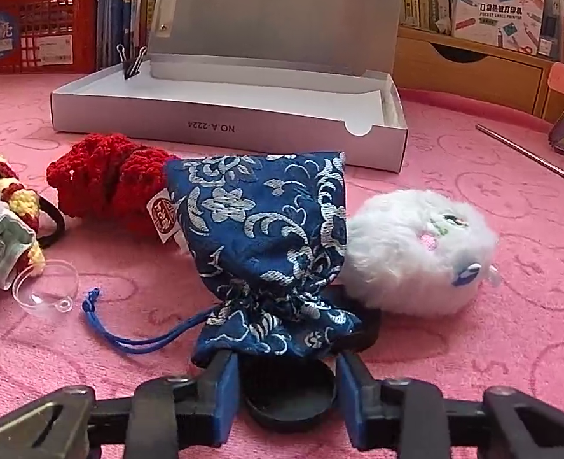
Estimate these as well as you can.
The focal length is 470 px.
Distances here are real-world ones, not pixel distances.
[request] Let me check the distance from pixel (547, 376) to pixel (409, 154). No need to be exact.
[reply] 25 cm
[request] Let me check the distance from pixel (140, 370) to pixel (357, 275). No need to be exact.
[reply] 9 cm
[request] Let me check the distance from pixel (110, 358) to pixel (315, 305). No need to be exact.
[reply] 8 cm
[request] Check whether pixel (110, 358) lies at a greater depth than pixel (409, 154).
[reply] no
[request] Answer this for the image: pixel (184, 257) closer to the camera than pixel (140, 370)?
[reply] no
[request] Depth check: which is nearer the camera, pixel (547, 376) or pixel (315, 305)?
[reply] pixel (315, 305)
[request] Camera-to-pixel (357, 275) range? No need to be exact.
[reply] 18 cm
